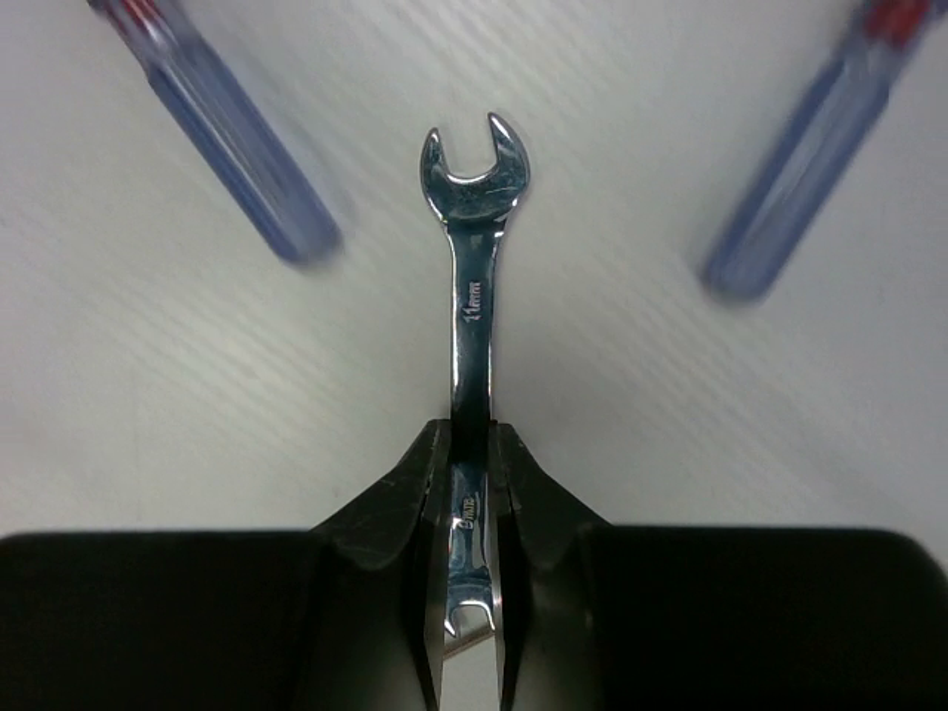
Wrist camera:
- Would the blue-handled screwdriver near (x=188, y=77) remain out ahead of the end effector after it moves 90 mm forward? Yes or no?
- No
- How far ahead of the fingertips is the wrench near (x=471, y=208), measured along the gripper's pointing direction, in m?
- Approx. 0.029 m.
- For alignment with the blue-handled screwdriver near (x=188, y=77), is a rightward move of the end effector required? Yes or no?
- No
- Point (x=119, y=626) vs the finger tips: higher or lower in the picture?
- Lower.
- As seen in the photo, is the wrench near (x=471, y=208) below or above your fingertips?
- Above.
